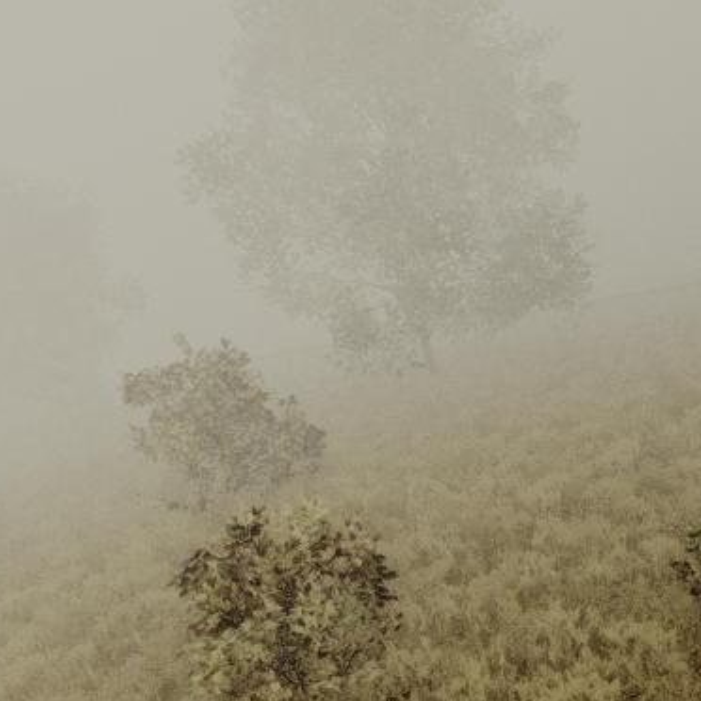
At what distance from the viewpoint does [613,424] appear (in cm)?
1180

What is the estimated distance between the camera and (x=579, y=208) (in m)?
23.5

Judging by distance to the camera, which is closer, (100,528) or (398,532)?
(398,532)

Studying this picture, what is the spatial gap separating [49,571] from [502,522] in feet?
25.7

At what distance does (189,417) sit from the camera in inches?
452

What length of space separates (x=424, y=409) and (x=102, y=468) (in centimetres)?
872

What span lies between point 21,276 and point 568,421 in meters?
26.4

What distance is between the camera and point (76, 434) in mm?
24677

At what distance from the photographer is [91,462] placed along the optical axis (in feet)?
57.8

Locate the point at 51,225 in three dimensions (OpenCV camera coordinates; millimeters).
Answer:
(-14150, -5960, 30564)

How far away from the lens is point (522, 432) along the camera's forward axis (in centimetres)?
1351

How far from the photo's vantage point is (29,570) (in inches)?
431

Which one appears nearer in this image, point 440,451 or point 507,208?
point 440,451

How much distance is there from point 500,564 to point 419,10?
16861 mm

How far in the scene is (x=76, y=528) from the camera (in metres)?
12.9

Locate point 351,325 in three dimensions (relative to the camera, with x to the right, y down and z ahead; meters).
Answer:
(0.13, -0.80, 19.69)

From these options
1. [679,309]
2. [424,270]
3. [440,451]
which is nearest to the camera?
[440,451]

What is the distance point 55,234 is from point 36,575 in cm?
2305

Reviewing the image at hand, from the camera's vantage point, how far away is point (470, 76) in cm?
2461

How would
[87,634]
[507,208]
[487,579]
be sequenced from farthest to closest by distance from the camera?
[507,208] > [87,634] > [487,579]

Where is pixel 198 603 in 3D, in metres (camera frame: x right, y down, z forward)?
(-1.22, 2.09, 5.00)

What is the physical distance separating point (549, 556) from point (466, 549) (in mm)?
1237

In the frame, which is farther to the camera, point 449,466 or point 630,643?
point 449,466
